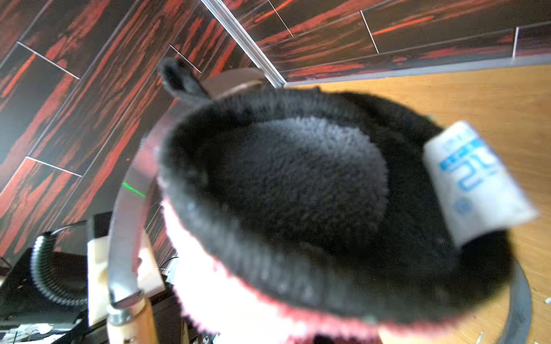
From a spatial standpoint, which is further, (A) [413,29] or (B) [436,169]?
(A) [413,29]

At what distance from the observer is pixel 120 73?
21.98 inches

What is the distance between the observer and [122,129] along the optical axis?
59.2 centimetres

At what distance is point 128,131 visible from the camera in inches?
23.76

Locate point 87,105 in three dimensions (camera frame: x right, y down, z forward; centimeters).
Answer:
(-52.9, -16.8, 53.5)

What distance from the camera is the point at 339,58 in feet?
1.833

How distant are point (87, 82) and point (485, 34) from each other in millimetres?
898

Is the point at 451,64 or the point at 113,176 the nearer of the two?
the point at 451,64

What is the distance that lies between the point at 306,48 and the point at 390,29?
247 mm

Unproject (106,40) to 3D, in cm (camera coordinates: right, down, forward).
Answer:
(-46.7, -33.0, 52.3)

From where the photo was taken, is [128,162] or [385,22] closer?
[385,22]

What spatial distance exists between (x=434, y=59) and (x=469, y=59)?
5.7 cm

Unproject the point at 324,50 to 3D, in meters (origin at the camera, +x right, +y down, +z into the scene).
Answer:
(0.137, -0.326, 0.564)

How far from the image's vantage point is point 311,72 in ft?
2.263

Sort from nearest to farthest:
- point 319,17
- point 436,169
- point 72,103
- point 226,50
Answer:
point 436,169 < point 319,17 < point 72,103 < point 226,50

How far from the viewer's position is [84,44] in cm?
50.1

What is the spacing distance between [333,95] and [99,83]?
731 mm

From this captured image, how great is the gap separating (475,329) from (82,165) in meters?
0.892

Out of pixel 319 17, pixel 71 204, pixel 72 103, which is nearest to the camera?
pixel 319 17

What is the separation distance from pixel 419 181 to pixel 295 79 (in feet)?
2.643

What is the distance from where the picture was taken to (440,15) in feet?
1.125

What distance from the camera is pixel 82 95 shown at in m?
0.524

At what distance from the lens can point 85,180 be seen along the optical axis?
1.883 feet
